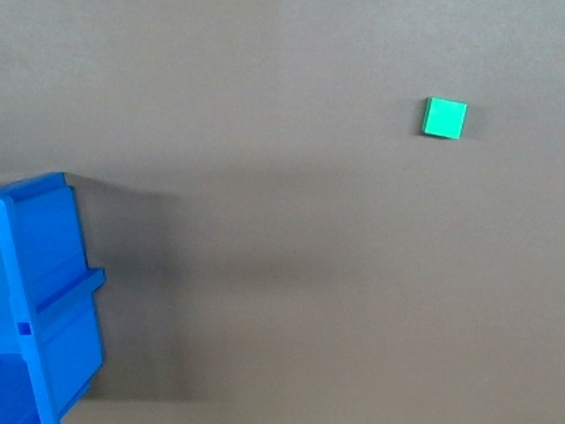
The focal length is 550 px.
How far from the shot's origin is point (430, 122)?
21.36 inches

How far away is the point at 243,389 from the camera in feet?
2.237

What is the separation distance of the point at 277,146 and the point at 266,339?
9.20 inches

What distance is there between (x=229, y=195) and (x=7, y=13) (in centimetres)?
29.4

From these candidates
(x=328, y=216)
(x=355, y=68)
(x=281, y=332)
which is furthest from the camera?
(x=281, y=332)

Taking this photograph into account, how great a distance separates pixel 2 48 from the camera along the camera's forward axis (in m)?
0.624

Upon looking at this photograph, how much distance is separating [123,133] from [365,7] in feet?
0.953

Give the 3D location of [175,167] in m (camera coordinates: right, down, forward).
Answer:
(-0.117, -0.048, 0.626)

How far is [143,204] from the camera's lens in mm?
643

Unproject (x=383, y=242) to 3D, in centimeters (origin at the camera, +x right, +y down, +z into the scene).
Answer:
(11.4, 3.4, 60.8)

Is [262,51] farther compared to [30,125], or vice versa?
[30,125]

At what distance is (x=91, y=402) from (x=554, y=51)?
68.9 centimetres

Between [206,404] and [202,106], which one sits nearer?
[202,106]

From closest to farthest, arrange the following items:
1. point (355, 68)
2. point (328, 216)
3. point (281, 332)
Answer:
point (355, 68) → point (328, 216) → point (281, 332)

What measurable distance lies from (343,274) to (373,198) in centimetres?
9.6

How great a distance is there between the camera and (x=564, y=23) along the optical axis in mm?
525

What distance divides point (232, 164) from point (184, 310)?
0.622ft

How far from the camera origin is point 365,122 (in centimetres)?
58.0

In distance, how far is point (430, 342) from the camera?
0.627m

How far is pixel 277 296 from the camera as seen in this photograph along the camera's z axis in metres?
0.644

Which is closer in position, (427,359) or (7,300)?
(427,359)

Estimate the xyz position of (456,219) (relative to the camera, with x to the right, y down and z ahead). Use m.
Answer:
(0.192, 0.008, 0.588)

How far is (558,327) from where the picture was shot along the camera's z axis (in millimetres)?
597
